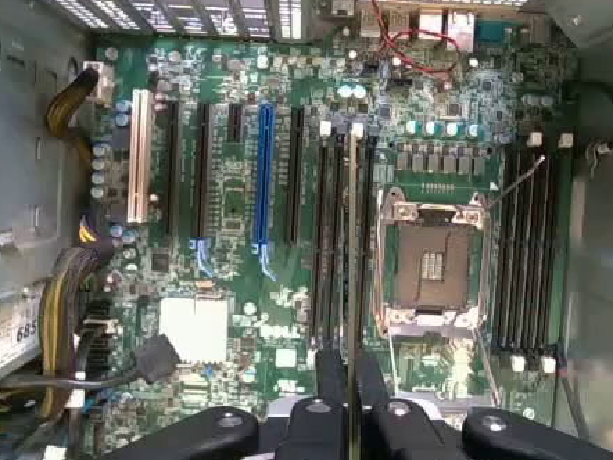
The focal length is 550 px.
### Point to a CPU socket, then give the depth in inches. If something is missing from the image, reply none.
<429, 261>, 14.5 in

